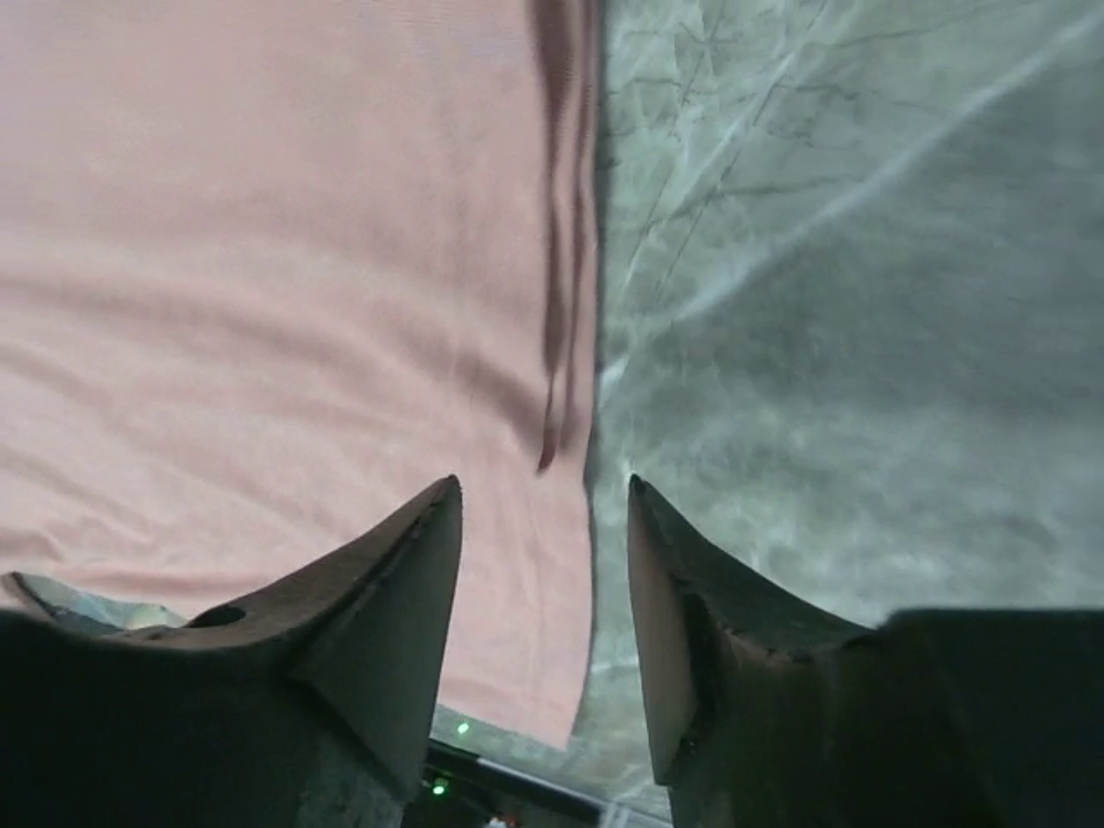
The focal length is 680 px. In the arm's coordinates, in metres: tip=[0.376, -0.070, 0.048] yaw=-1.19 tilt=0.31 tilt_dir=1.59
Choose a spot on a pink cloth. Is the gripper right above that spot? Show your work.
Pink cloth: at (297, 223)
Where the gripper would land: (587, 386)
Gap right in the image ≈ -0.071 m
Gap up in the image ≈ 0.037 m
Image right, in the arm's axes = (cos(yaw), sin(yaw)) = (cos(-1.19), sin(-1.19)) = (0.372, -0.928)
Image up, in the arm's axes = (-sin(yaw), cos(yaw)) = (0.928, 0.372)
Move = gap right × image right + gap up × image up = -0.071 × (0.372, -0.928) + 0.037 × (0.928, 0.372) = (0.008, 0.080) m
Target = tip + move = (0.376, -0.070) + (0.008, 0.080) = (0.384, 0.010) m
Distance to move = √(0.008² + 0.080²) = 0.080 m
Lined up (within 0.02 m)? 0.080 ≥ 0.02, so no
